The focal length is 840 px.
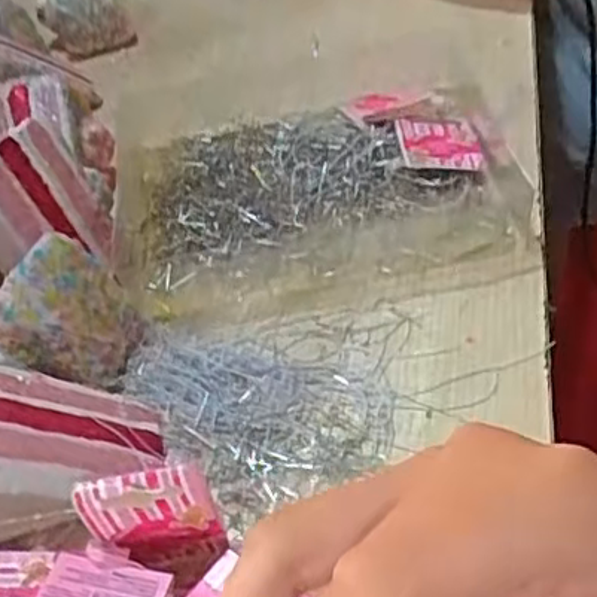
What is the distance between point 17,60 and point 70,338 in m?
0.263

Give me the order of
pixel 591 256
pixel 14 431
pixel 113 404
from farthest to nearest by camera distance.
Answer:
pixel 591 256, pixel 113 404, pixel 14 431

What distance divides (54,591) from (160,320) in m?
0.157

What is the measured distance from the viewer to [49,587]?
0.295 metres

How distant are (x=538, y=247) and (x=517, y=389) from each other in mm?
91

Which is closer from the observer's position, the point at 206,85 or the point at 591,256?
the point at 206,85

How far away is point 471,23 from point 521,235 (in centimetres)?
20.9

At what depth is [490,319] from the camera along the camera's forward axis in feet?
1.291

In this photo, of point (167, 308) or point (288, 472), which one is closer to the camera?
point (288, 472)

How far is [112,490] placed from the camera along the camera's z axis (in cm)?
28.9

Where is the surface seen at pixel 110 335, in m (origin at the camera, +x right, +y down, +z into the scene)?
(-0.088, 0.018, 0.395)

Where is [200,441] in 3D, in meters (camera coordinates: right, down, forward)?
(-0.043, 0.062, 0.364)

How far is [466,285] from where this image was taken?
0.410 m

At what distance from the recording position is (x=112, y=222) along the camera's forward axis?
0.440m

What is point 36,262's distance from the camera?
0.378 m

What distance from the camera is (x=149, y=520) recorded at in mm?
302

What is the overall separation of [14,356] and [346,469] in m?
0.156

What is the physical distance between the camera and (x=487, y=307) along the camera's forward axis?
0.400m

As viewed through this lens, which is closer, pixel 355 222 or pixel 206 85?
pixel 355 222

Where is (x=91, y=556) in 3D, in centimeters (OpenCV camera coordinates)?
(-7.5, 9.3, 30.2)

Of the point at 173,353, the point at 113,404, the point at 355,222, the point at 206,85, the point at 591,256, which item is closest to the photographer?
the point at 113,404

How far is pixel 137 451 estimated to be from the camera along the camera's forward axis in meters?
0.346
